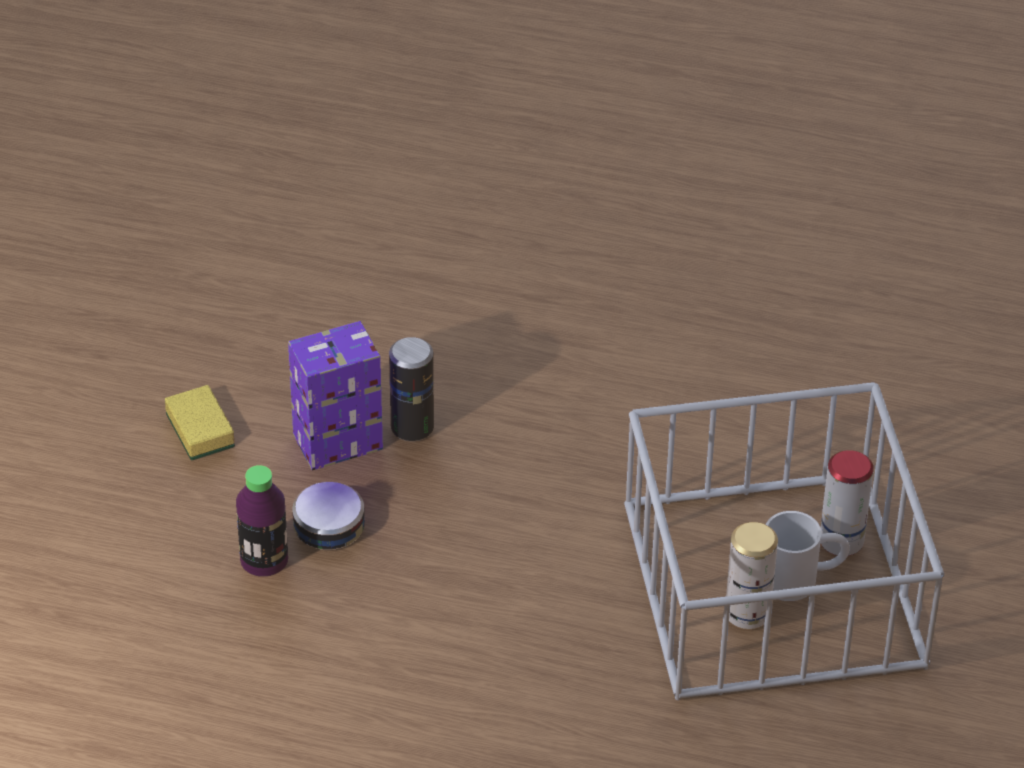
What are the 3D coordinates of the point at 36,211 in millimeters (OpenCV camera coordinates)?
(-624, -226, 4222)

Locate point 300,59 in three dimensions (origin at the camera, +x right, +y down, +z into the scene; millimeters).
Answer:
(-292, -448, 4447)

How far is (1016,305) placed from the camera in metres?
4.115

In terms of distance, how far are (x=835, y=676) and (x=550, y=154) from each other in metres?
0.963

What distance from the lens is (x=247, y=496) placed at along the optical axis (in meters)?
3.703

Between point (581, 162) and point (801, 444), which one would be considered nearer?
point (801, 444)

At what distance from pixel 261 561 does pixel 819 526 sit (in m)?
0.651

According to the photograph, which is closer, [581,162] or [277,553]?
[277,553]

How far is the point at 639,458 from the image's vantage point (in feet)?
12.226

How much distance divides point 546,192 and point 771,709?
909 millimetres

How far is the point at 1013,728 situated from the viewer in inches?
142.83

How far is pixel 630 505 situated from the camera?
3.847 m

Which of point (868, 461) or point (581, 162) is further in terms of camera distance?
point (581, 162)

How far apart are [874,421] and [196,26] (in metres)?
1.169

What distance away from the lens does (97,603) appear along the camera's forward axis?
147.45 inches

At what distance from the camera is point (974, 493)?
3882 mm

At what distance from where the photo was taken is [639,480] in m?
3.752

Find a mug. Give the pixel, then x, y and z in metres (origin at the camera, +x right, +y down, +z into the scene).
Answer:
(801, 550), at (0.333, 0.192, 3.701)
